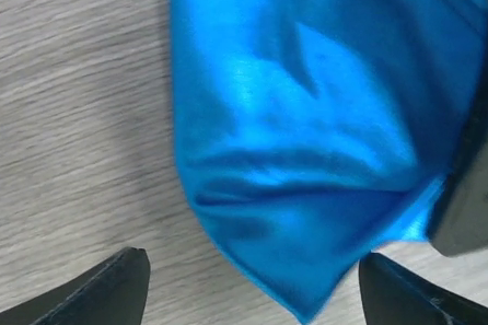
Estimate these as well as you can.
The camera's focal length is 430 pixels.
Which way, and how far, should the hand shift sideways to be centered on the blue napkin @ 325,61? 2.6cm right.
